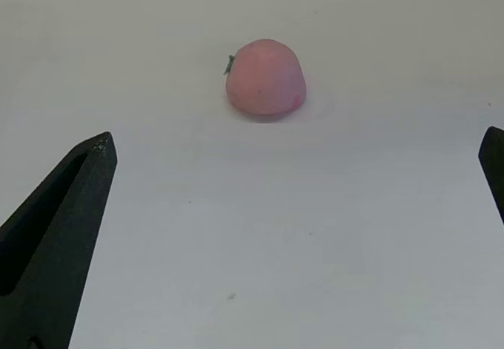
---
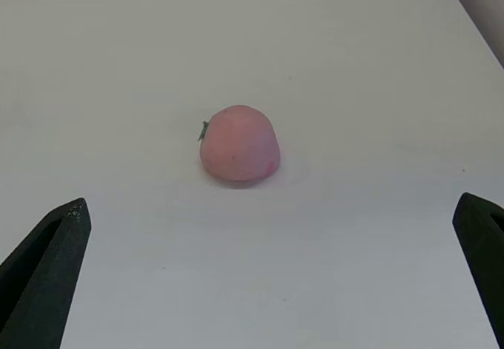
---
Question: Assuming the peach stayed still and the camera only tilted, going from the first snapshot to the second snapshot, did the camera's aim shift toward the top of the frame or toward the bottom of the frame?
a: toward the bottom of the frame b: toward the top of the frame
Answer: b

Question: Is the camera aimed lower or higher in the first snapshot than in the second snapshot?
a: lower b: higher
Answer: a

